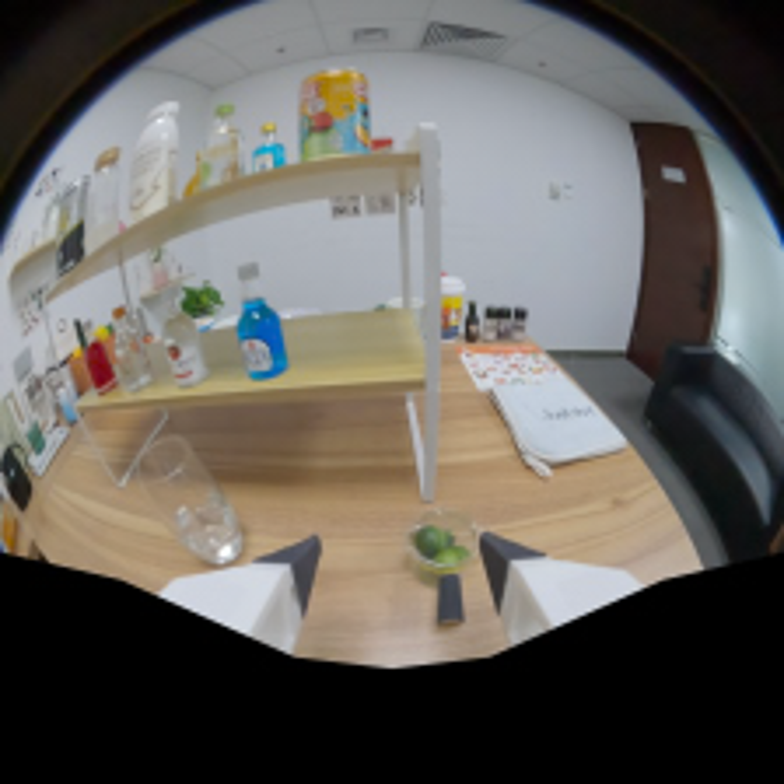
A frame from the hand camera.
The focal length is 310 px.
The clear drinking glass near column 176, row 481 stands 14 centimetres high.
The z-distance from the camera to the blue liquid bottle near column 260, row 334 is 23 centimetres.
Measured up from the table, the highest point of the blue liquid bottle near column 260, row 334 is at 25 centimetres.
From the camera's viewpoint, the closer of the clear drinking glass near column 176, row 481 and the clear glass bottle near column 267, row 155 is the clear drinking glass.
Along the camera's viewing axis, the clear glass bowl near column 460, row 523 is 25 centimetres out.
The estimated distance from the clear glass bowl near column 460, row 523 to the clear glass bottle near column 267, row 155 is 41 centimetres.
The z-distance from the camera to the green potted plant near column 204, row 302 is 125 centimetres.
